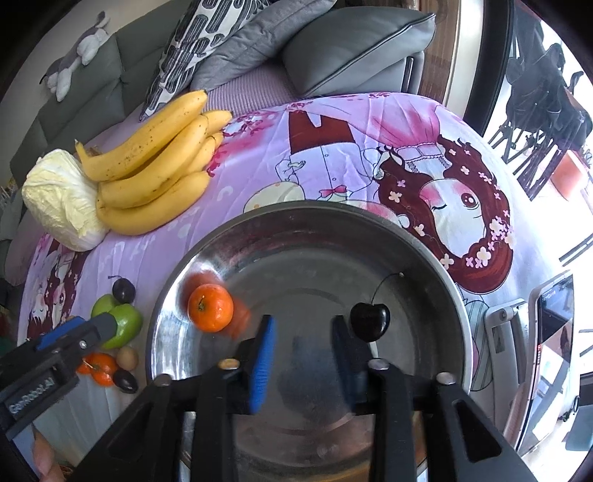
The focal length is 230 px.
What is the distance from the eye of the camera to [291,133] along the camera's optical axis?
26.8 centimetres

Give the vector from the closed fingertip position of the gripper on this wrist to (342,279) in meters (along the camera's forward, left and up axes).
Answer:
(0.047, -0.032, 0.022)

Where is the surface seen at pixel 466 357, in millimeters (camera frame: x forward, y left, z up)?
(106, -105, -61)

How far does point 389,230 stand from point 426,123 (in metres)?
0.224

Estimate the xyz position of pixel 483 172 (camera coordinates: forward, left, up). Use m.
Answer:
(0.194, -0.221, 0.108)

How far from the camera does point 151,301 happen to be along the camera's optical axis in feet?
0.629

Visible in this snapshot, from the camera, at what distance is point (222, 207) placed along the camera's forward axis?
0.222 meters

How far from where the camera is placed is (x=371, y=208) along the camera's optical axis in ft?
0.631

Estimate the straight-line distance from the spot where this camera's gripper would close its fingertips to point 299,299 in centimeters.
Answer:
4.8

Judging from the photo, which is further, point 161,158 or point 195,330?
point 161,158

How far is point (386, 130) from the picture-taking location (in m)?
0.247

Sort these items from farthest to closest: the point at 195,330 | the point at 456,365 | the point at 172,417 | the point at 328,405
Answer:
the point at 195,330 > the point at 328,405 > the point at 456,365 > the point at 172,417

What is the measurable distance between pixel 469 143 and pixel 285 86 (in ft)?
1.146

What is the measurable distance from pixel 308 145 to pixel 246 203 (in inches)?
4.35

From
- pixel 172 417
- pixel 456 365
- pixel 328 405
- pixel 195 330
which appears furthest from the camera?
pixel 195 330

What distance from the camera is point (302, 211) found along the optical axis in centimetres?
17.4

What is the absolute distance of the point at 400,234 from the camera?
0.150 m

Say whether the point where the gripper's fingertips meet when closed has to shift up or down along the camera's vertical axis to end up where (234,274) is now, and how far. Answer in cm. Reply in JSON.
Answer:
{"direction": "up", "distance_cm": 2.6}

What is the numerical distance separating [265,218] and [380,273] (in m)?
0.099

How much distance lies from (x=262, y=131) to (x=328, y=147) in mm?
106

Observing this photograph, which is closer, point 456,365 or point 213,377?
point 213,377

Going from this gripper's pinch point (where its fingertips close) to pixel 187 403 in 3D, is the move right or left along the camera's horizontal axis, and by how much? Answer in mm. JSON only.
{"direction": "left", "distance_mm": 41}

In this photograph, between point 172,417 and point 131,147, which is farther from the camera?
point 131,147

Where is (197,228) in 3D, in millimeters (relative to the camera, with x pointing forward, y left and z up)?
(215, 106, 34)

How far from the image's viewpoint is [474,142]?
220mm

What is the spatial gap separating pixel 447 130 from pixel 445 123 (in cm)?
2.3

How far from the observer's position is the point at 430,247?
171 millimetres
